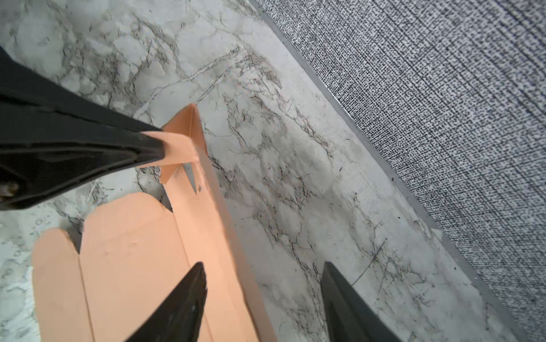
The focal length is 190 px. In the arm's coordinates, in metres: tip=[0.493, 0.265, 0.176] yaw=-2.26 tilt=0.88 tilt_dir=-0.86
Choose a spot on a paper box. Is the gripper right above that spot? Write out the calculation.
Paper box: pixel (133, 251)
Spot straight below the gripper: (237, 259)
Error right in the image ~ -0.119 m
Error up in the image ~ 0.009 m
Image right, in the arm's axes = (cos(yaw), sin(yaw)) = (cos(-2.26), sin(-2.26)) = (-0.636, -0.772)
Image up, in the arm's axes = (-sin(yaw), cos(yaw)) = (0.772, -0.636)
Move = error right * image right + error up * image up = -0.119 * (-0.636, -0.772) + 0.009 * (0.772, -0.636) = (0.083, 0.086) m
Goal = tip + move = (0.493, 0.265) + (0.083, 0.086) = (0.576, 0.351) m
Distance to move = sqrt(0.083**2 + 0.086**2) = 0.120 m
Lined up (within 0.02 m)? 0.120 >= 0.02, so no
